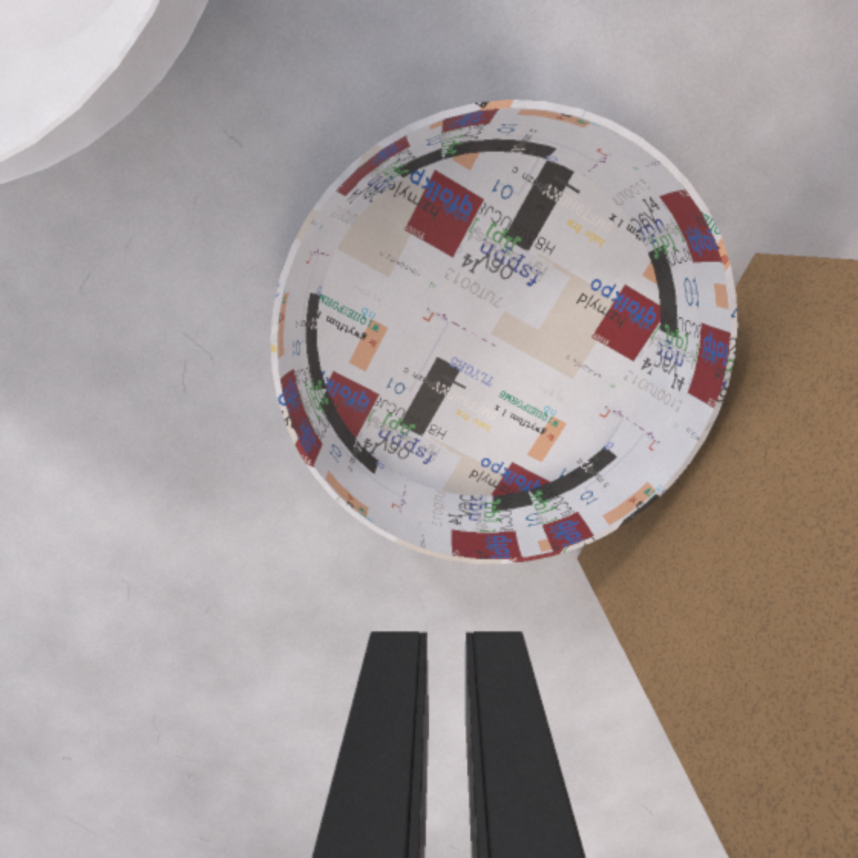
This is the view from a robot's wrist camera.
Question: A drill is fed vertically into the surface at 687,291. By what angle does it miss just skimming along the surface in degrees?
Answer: approximately 12 degrees

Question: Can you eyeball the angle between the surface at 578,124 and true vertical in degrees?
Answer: approximately 4 degrees

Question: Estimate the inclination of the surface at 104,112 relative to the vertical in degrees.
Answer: approximately 6 degrees

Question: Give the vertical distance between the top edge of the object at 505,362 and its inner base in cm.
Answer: approximately 3.6 cm

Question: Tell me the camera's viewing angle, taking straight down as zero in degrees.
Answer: approximately 19 degrees

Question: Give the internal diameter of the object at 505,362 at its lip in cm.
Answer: approximately 13.5 cm

